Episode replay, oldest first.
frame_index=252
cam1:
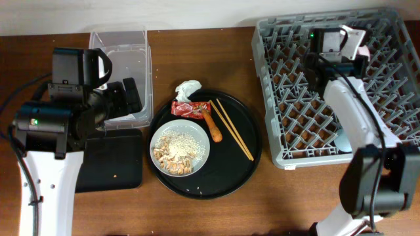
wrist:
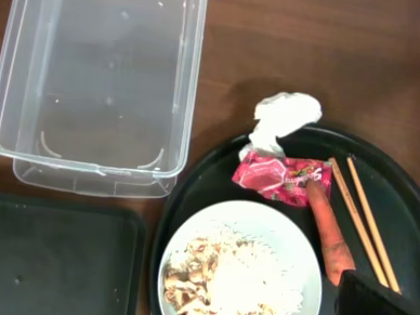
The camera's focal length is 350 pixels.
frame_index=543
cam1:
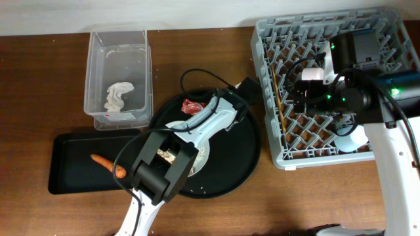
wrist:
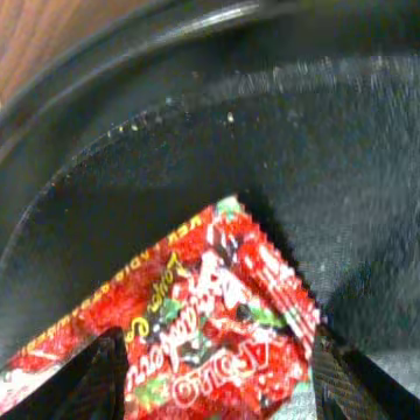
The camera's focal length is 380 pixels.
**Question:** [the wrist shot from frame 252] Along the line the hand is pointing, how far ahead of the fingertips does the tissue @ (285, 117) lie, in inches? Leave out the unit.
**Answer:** 12.8

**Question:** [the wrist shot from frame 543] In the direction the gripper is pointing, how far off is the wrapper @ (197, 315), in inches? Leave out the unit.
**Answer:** 0.2

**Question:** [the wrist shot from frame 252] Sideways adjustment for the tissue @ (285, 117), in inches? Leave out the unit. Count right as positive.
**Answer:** 5.4

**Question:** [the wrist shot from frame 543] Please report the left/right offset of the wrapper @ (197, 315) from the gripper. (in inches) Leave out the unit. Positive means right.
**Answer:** -0.2

